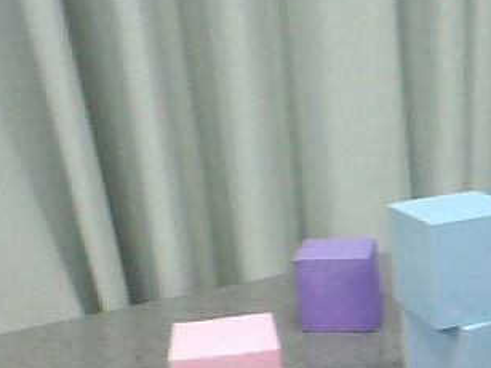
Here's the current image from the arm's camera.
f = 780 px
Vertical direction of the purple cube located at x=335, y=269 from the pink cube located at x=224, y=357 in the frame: up
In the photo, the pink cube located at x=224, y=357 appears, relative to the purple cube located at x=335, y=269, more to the left.
